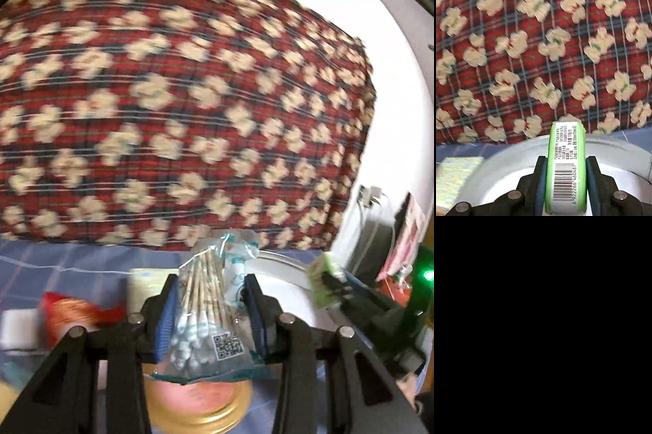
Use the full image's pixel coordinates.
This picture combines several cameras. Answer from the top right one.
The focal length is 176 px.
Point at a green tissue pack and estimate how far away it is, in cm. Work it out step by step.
Location: (567, 170)
Edges: (547, 171), (586, 172)
Span in the image = sqrt((586 - 547)**2 + (172 - 171)**2) = 39 px
Real span ~ 2.4 cm
Distance = focal length * real span / span in the image = 176 * 2.4 / 39 = 10.8 cm
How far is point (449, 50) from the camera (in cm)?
33.1
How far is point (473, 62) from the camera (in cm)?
35.4
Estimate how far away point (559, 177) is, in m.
0.101
